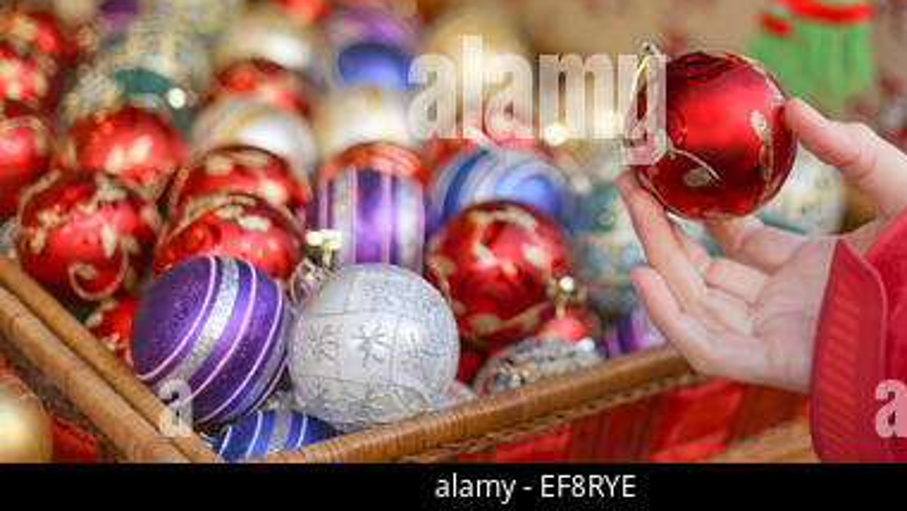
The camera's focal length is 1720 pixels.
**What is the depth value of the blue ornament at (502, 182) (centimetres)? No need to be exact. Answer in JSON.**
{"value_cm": 94}

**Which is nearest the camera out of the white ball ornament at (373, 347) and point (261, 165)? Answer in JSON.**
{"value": "white ball ornament at (373, 347)"}

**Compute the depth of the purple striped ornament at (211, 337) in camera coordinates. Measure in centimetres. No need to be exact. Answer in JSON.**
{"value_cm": 76}

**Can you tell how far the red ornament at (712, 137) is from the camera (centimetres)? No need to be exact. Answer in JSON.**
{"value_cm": 69}

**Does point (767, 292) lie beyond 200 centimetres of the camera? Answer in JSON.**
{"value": false}

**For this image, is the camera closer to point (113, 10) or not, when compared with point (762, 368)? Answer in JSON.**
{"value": false}

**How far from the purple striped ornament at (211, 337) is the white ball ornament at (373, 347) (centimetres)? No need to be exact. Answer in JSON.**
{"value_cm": 7}

